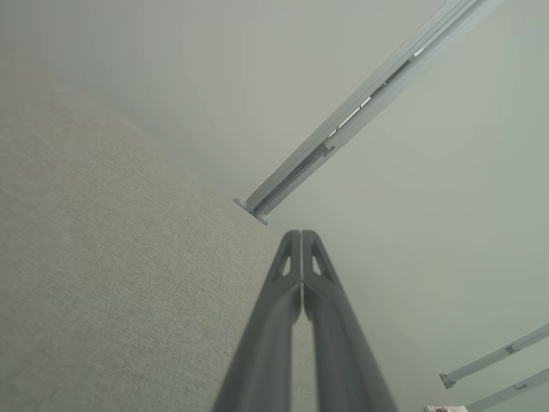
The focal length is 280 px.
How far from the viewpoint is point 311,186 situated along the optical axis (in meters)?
0.73

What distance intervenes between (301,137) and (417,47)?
30.9 centimetres

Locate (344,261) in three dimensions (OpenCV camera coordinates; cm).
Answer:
(21.2, 16.7, 82.3)

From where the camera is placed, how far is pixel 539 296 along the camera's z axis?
2.714 feet

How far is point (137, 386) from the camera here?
17.7cm

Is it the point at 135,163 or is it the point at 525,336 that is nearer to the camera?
the point at 135,163

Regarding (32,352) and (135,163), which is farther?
(135,163)

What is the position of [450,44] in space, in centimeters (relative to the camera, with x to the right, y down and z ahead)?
(37.6, -34.8, 56.5)

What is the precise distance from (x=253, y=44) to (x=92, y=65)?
1.118 ft

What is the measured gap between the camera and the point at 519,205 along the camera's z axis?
27.70 inches

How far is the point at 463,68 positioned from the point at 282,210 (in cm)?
53.9

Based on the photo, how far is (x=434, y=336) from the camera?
36.90 inches

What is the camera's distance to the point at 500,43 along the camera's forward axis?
55.3 centimetres

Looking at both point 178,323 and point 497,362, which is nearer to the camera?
point 178,323

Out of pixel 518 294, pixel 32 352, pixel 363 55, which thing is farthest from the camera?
pixel 518 294

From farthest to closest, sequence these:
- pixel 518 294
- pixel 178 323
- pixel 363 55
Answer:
pixel 518 294
pixel 363 55
pixel 178 323

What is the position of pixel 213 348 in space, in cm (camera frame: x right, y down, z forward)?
(-4.9, 11.6, 22.9)

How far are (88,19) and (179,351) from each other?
677mm

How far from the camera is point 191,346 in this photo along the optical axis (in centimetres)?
21.8

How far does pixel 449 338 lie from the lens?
0.94 meters

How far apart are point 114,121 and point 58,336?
0.27 metres

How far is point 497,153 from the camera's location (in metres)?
0.65

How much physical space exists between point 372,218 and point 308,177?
21.5 centimetres
